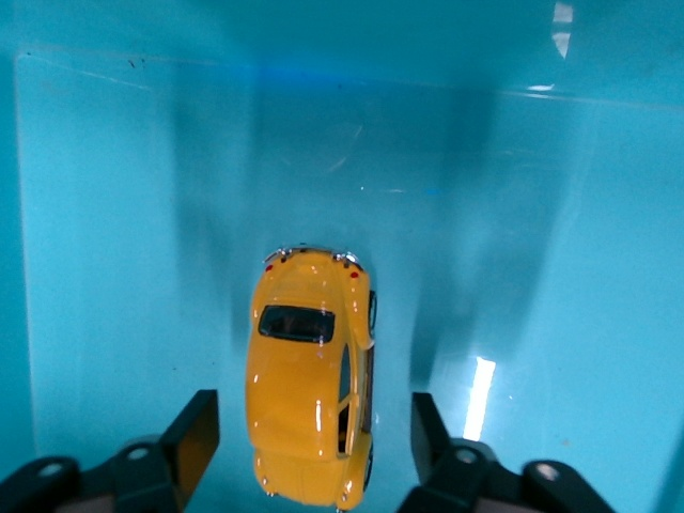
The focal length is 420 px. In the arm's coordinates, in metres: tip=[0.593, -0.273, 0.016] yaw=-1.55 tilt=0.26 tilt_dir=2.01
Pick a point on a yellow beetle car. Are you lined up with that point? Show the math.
Yellow beetle car: at (310, 374)
Going straight down, the gripper lands at: (317, 408)
Offset right in the image ~ 0.005 m
Offset up in the image ~ 0.027 m
Image right, in the arm's axes = (cos(yaw), sin(yaw)) = (cos(-1.55), sin(-1.55)) = (0.021, -1.000)
Image up, in the arm's axes = (-sin(yaw), cos(yaw)) = (1.000, 0.021)
Move = offset right * image right + offset up * image up = 0.005 * (0.021, -1.000) + 0.027 * (1.000, 0.021) = (0.027, -0.004) m
Target = tip + move = (0.593, -0.273) + (0.027, -0.004) = (0.620, -0.277) m
Length of the move = sqrt(0.027**2 + (-0.004)**2) = 0.027 m
Lined up (within 0.02 m)? 0.027 >= 0.02, so no
